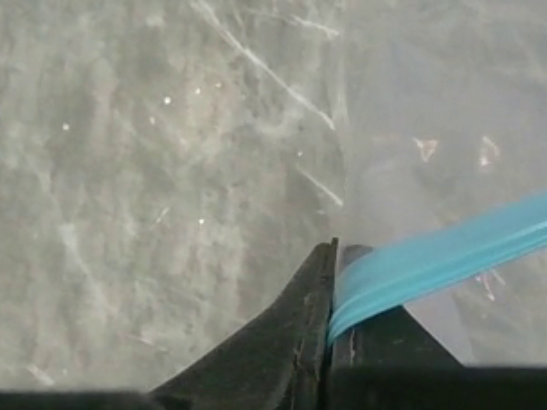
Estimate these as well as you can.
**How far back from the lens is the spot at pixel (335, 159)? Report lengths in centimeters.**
approx. 38.1 cm

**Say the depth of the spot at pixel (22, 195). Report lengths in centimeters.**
approx. 30.4 cm

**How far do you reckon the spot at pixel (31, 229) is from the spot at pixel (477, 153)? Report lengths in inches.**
approx. 9.1 in

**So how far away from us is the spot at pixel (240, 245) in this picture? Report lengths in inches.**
approx. 13.7 in

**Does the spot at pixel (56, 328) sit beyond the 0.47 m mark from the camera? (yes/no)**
no

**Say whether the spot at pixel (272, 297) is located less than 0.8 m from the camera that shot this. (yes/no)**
yes

